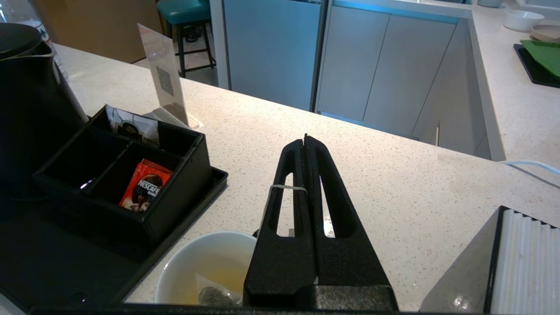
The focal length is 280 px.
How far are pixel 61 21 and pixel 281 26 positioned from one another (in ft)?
5.708

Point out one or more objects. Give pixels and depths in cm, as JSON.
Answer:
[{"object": "black cube box", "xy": [176, 195], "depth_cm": 31.7}]

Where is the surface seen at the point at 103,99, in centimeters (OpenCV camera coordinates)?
(-36.0, -12.2, 57.1)

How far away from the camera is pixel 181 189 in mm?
323

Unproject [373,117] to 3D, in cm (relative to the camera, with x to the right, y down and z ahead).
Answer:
(52.1, -22.8, 157.4)

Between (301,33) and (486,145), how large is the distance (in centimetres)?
110.6

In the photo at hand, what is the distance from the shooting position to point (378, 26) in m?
1.314

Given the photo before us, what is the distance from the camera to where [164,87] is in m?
0.482

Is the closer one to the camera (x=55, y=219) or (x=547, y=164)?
(x=55, y=219)

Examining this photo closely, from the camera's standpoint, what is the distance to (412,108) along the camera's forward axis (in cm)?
144.7

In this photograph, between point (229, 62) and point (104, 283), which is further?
point (229, 62)

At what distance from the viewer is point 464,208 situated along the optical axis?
0.382m

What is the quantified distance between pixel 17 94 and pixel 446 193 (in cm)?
54.2

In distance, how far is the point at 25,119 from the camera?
316mm

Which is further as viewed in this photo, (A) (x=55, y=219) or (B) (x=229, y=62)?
(B) (x=229, y=62)

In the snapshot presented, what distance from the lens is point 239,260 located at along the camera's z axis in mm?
238

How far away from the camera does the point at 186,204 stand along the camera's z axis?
34.2cm

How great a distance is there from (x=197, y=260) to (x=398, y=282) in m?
0.213
